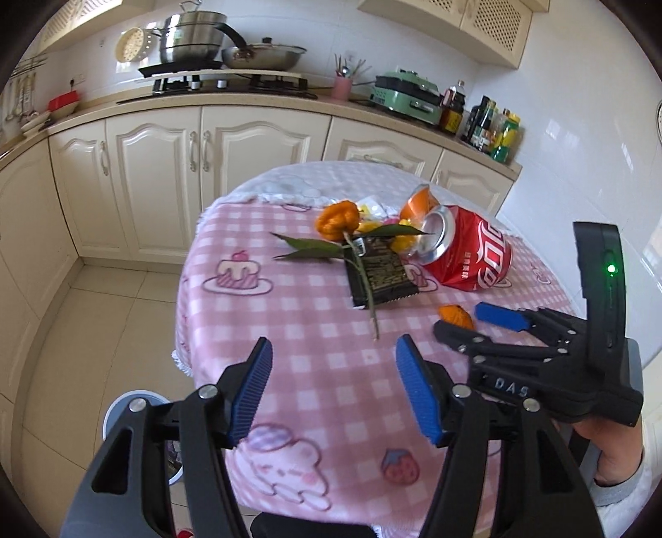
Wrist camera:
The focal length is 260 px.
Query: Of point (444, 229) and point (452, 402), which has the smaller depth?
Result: point (452, 402)
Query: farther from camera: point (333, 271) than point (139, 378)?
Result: no
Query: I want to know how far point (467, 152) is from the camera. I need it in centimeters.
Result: 77.3
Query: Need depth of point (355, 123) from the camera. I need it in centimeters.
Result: 69.0
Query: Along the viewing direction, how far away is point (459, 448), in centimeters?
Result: 5.0
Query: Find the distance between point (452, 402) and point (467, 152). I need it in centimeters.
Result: 98.0
